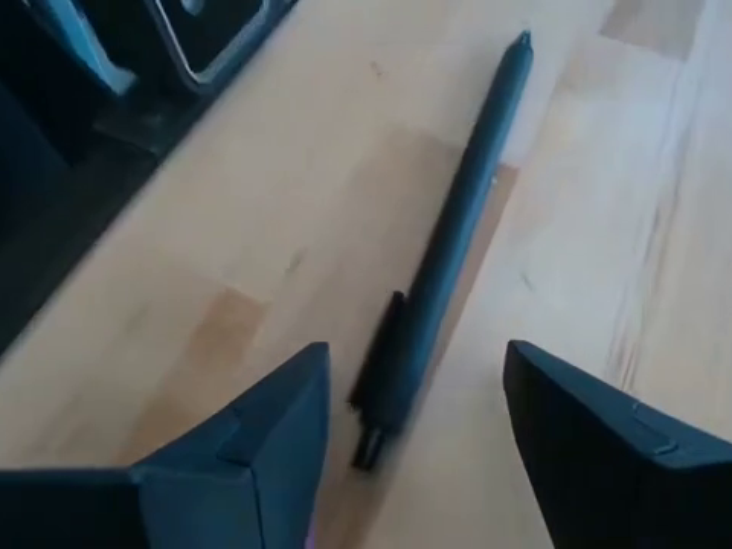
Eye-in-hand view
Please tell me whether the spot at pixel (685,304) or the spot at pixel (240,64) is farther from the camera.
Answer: spot at pixel (240,64)
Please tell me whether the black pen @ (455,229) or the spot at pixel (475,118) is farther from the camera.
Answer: spot at pixel (475,118)
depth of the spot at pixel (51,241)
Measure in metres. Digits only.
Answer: 0.132
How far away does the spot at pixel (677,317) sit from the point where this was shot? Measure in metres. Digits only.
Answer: 0.124
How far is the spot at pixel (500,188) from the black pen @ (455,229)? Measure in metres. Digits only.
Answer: 0.022
